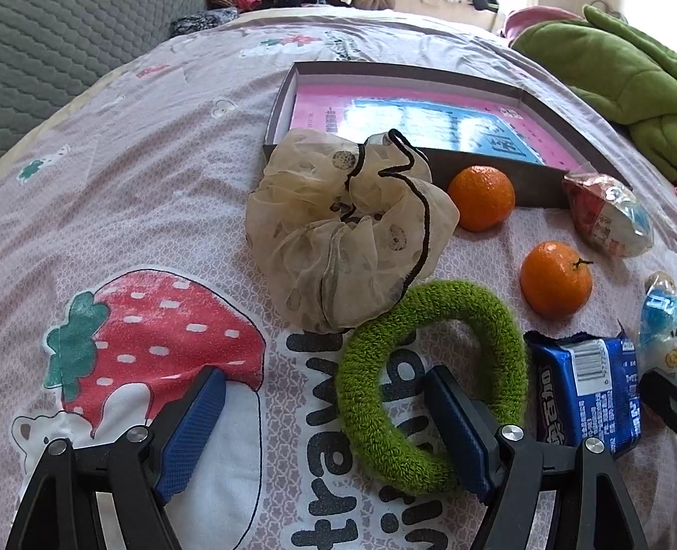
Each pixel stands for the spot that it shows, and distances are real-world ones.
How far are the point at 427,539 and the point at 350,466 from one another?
0.132 feet

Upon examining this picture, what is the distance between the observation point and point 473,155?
16.0 centimetres

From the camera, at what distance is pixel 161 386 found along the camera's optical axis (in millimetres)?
102

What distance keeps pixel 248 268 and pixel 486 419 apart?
0.12m

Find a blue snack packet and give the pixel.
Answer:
(590,395)

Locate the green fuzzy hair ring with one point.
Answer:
[364, 380]

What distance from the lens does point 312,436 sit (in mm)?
100

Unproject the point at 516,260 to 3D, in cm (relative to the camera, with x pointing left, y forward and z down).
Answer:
(-9.5, 14.6, -0.8)

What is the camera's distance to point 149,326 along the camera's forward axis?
0.12 meters

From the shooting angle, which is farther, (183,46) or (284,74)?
(183,46)

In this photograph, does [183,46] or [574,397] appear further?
[183,46]

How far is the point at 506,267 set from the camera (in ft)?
0.47

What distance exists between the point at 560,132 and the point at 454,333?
310mm

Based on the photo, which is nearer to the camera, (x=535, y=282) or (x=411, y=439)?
(x=411, y=439)

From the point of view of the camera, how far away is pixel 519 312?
12.7 cm

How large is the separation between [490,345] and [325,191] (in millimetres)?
85

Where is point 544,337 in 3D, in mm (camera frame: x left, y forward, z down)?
(-87, 108, 25)

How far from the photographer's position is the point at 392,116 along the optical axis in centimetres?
25.8

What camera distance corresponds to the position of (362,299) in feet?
0.34

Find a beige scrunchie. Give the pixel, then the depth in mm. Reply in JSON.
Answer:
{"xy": [347, 229], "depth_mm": 112}
